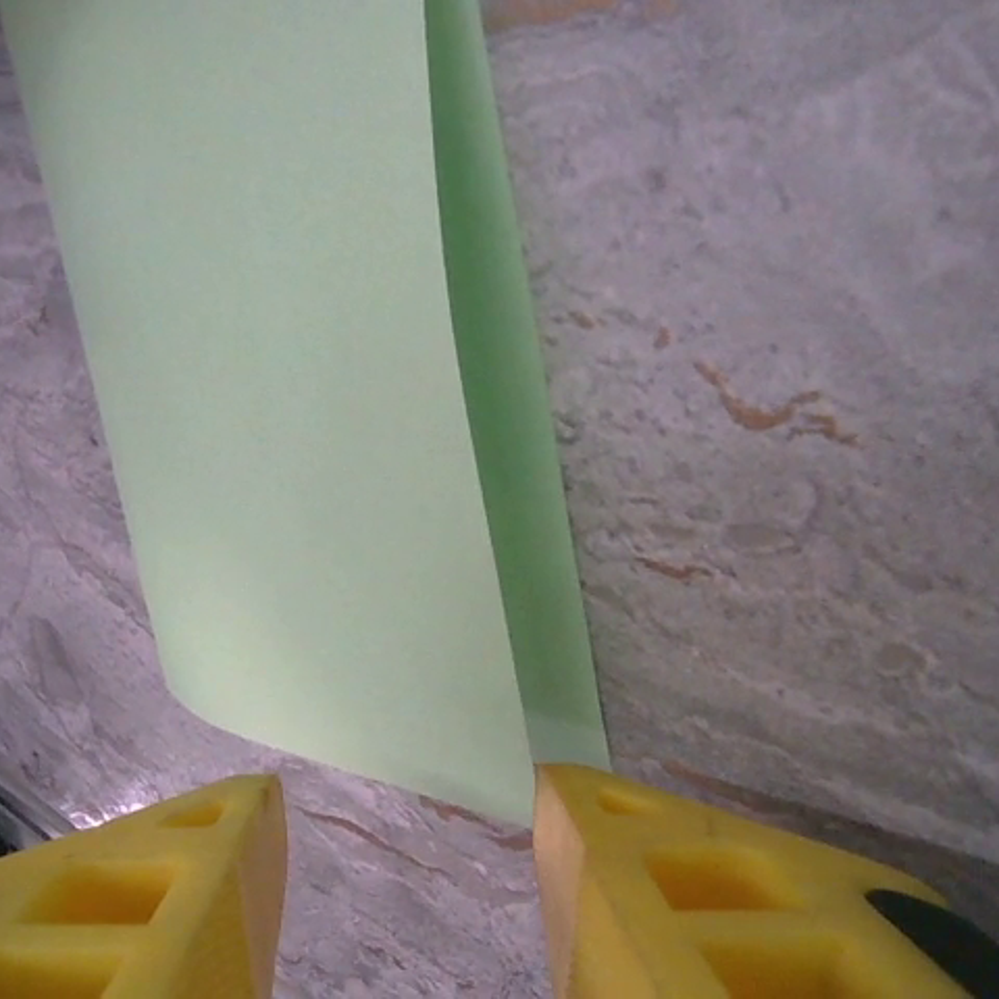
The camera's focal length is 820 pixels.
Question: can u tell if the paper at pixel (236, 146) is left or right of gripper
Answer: left

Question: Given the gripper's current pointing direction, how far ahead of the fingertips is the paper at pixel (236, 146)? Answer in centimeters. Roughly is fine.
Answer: 6

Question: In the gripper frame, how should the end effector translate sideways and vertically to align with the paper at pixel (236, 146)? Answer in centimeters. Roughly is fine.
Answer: 2 to the left, then 7 up

